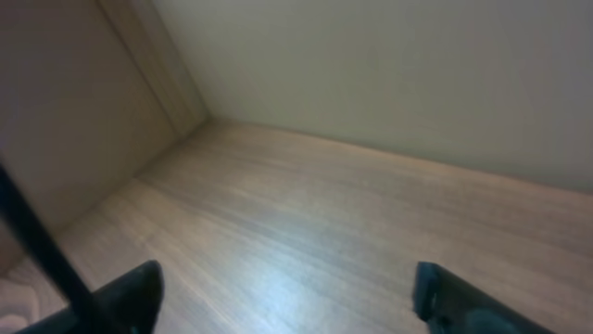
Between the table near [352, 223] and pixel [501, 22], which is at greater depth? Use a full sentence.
Of the two, the table near [352, 223] and pixel [501, 22], the farther is the table near [352, 223].
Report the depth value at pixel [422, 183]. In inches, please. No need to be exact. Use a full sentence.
From the viewpoint of this photo, pixel [422, 183] is 18 in away.
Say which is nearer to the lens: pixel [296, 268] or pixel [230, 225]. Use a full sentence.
In the comparison between pixel [296, 268] and pixel [230, 225], the closer to the camera is pixel [296, 268].
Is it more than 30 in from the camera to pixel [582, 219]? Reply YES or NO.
NO
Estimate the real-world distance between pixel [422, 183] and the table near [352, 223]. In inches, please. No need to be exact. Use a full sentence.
The segment joining pixel [422, 183] and the table near [352, 223] has a length of 5 in.
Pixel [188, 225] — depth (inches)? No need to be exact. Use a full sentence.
In this image, the depth of pixel [188, 225] is roughly 22 in.
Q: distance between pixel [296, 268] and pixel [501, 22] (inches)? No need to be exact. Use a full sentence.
The 3D distance between pixel [296, 268] and pixel [501, 22] comes to 15 in.
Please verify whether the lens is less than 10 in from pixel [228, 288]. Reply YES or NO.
NO
